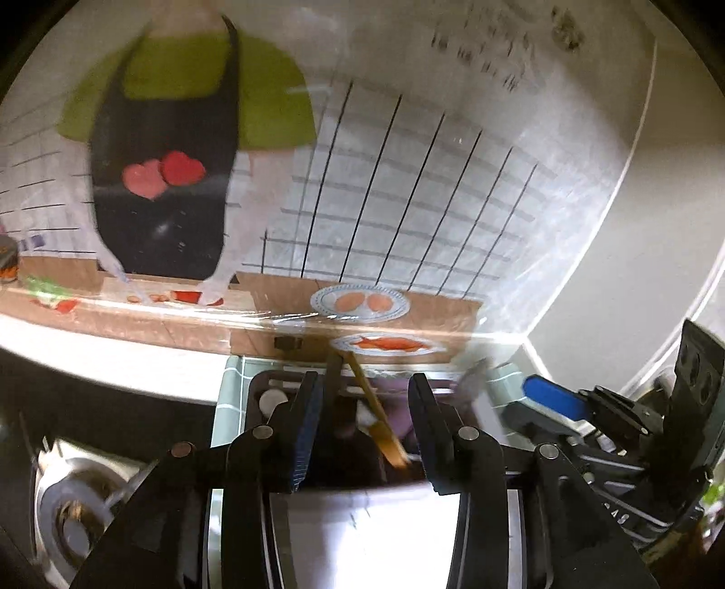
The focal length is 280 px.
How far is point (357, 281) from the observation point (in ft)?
0.966

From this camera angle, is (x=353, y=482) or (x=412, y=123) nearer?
(x=353, y=482)

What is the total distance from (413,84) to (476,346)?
1.177ft

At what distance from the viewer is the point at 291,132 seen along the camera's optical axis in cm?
18.2

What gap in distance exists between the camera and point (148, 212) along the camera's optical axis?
19.2 centimetres

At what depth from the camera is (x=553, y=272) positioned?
13.61 inches

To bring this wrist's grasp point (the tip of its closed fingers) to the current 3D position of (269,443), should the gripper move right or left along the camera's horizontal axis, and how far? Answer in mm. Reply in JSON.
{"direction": "left", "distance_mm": 28}

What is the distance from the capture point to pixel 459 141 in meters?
0.207

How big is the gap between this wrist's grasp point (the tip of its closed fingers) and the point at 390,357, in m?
0.243

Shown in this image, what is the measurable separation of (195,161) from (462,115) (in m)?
0.230

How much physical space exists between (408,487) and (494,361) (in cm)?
32.9

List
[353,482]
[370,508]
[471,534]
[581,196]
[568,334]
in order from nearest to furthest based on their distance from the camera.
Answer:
[471,534]
[353,482]
[370,508]
[581,196]
[568,334]

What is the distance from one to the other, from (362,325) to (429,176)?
0.616 feet

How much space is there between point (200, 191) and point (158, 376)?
0.215 meters

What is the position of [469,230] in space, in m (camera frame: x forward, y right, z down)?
(0.275, 0.112, -0.081)

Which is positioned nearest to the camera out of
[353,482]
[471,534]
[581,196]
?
[471,534]

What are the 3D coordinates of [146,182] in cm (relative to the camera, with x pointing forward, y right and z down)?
(17.3, -19.3, -11.0)

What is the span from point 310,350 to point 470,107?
315 mm

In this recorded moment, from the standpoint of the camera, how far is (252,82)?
5.75 inches

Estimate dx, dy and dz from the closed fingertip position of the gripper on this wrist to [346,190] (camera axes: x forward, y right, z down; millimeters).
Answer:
(95, -14, -135)

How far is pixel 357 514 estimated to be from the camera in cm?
21.9

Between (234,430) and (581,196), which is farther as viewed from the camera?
(581,196)

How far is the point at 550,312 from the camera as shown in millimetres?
391

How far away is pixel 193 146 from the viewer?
0.168 meters

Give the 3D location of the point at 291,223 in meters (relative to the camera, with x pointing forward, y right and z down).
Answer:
(0.237, -0.065, -0.075)

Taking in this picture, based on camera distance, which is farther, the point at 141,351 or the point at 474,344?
the point at 474,344

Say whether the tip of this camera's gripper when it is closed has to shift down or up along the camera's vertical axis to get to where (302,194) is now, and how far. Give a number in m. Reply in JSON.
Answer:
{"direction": "up", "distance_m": 0.131}
